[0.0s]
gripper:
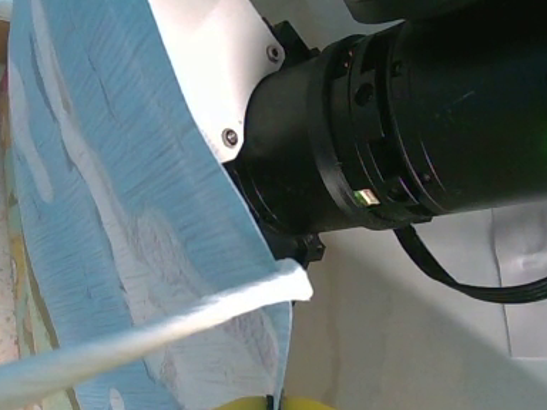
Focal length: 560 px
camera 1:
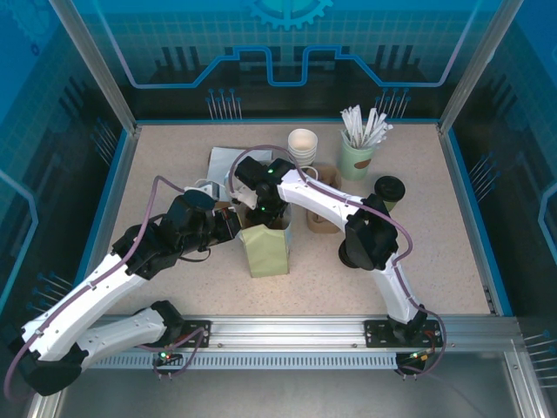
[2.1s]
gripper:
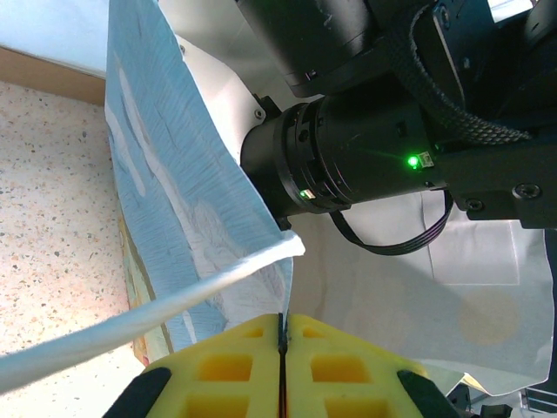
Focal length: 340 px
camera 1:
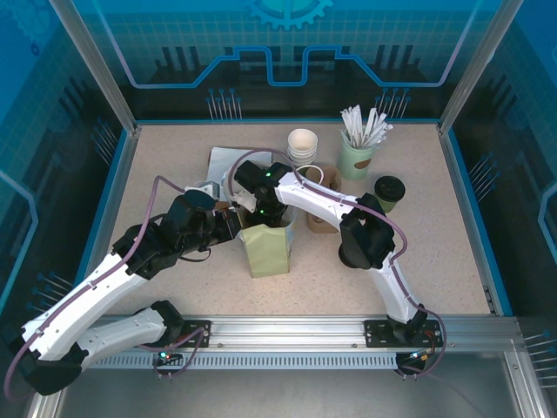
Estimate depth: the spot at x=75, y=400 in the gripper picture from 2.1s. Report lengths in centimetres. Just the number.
26.2

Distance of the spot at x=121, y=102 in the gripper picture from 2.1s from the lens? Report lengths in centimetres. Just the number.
16.0

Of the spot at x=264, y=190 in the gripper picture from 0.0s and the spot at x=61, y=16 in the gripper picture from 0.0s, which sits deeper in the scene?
spot at x=264, y=190 in the gripper picture from 0.0s

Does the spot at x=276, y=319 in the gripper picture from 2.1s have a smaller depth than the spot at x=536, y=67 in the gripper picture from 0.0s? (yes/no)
Yes.

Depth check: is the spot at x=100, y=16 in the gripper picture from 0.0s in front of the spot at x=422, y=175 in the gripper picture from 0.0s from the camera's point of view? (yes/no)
Yes.

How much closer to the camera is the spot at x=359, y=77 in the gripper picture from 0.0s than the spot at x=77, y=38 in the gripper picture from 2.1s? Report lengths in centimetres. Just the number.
10.7

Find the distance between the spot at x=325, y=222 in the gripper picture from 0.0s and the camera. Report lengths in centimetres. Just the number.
17.1

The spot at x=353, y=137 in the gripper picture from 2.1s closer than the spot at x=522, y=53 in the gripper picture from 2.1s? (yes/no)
No.

